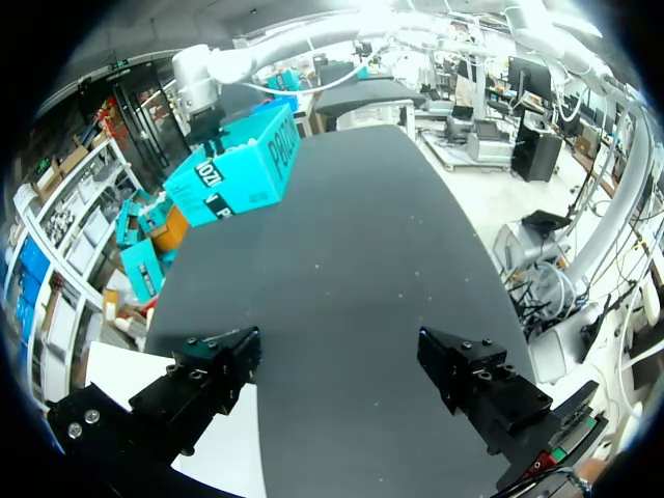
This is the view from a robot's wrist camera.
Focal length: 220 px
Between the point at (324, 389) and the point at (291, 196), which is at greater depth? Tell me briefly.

the point at (291, 196)

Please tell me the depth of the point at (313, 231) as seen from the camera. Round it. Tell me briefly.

I'd say 0.40m.

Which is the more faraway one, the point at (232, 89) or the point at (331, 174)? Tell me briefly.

I'd go with the point at (232, 89).

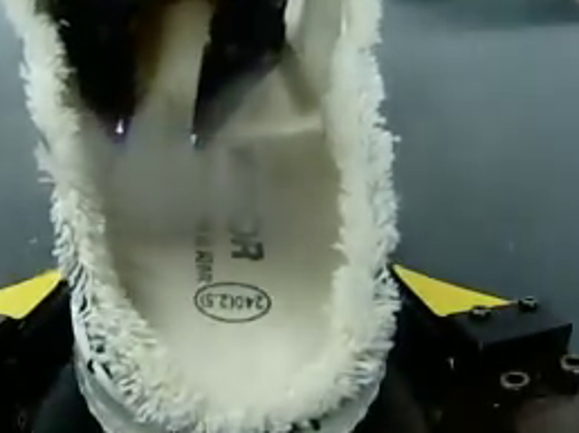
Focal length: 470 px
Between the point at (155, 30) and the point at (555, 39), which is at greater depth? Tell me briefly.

the point at (555, 39)

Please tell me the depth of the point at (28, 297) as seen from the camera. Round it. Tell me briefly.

I'd say 0.09m.

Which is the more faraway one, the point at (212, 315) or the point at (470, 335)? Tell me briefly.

I'd go with the point at (212, 315).

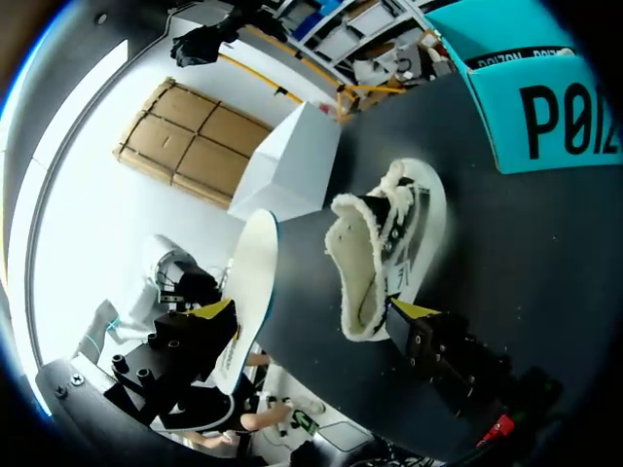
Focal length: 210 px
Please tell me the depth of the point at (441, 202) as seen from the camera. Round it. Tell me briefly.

I'd say 0.23m.

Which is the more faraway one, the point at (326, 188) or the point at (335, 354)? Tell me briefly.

I'd go with the point at (326, 188).

